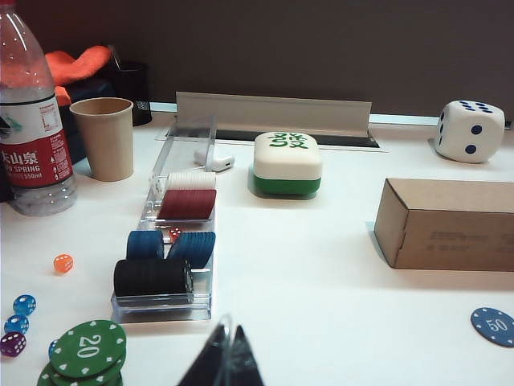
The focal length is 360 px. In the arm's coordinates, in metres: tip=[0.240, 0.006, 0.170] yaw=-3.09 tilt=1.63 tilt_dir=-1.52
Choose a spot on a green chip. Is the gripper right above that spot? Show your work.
Green chip: pixel (90, 347)
Spot straight below the gripper: below the picture
Offset right in the picture ≈ -0.085 m
Offset up in the picture ≈ 0.075 m
Picture right, in the arm's axes = (cos(yaw), sin(yaw)) = (cos(-3.09), sin(-3.09)) = (-0.999, -0.052)
Picture up, in the arm's axes = (-sin(yaw), cos(yaw)) = (0.052, -0.999)
Move = offset right × picture right + offset up × picture up = -0.085 × (-0.999, -0.052) + 0.075 × (0.052, -0.999) = (0.089, -0.071) m
Target = tip + move = (0.240, 0.006) + (0.089, -0.071) = (0.329, -0.065) m
Distance to move = √(0.089² + (-0.071)²) = 0.114 m
Lined up (within 0.02 m)? 0.114 ≥ 0.02, so no
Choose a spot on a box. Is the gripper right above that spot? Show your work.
Box: pixel (434, 224)
Spot straight below the gripper: below the picture
Offset right in the picture ≈ 0.164 m
Offset up in the picture ≈ 0.219 m
Picture right, in the arm's axes = (cos(yaw), sin(yaw)) = (cos(-3.09), sin(-3.09)) = (-0.999, -0.052)
Picture up, in the arm's axes = (-sin(yaw), cos(yaw)) = (0.052, -0.999)
Move = offset right × picture right + offset up × picture up = 0.164 × (-0.999, -0.052) + 0.219 × (0.052, -0.999) = (-0.152, -0.227) m
Target = tip + move = (0.240, 0.006) + (-0.152, -0.227) = (0.088, -0.221) m
Distance to move = √((-0.152)² + (-0.227)²) = 0.273 m
Lined up (within 0.02 m)? 0.273 ≥ 0.02, so no
